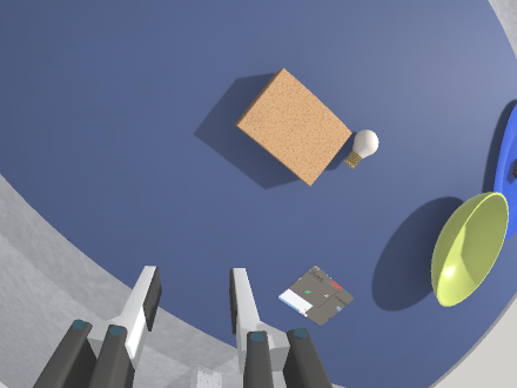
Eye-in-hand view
<question>Which is in closer range of the fingertips, the bowl near 468,247 or the box near 294,126?</question>
<answer>box</answer>
<question>If the end effector travels 10 inches straight along where it's pointed, does it stop short of the card? Yes or no?</question>
<answer>No.</answer>
<question>I need to know whether the bulb is less than 4 inches from the hand's fingertips. Yes or no?</question>
<answer>No.</answer>
<question>What planar nudge makes the fingers point straight at the card? (in inches) Round it.</question>
<answer>5 right, 4 down</answer>
